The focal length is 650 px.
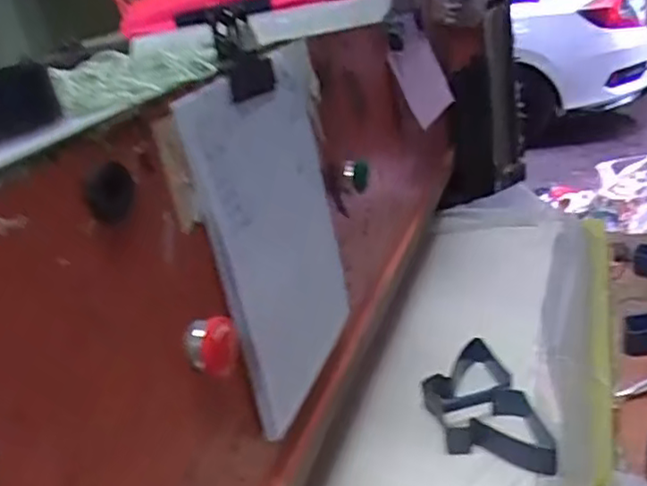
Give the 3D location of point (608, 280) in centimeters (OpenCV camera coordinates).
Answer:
(43.4, 5.7, 99.3)

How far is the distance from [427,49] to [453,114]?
136mm

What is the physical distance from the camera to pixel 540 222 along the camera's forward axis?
1082 millimetres

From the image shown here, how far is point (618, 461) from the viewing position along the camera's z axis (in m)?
0.654

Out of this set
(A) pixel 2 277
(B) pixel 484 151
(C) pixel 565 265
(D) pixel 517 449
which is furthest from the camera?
(B) pixel 484 151

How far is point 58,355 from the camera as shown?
31.9cm

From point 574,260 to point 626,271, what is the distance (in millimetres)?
75

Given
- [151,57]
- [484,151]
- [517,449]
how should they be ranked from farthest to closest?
[484,151], [517,449], [151,57]

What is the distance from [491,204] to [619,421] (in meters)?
0.495

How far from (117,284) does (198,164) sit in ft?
0.352

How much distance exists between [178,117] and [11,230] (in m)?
0.147

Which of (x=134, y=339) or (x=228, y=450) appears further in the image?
(x=228, y=450)

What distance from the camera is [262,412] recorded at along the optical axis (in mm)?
498

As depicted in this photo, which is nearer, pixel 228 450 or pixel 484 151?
pixel 228 450

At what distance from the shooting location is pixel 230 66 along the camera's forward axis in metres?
0.469

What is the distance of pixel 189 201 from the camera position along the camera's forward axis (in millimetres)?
425

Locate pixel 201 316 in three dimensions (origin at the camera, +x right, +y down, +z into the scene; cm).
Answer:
(-8.1, 4.9, 42.9)

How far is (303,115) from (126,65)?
168 millimetres

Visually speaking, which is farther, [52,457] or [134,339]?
[134,339]

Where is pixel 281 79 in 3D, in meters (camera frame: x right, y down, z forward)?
(-0.035, -0.137, 0.548)

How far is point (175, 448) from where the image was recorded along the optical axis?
1.323 feet

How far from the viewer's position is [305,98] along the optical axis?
23.59 inches

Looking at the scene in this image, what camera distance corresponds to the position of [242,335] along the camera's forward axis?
469 millimetres
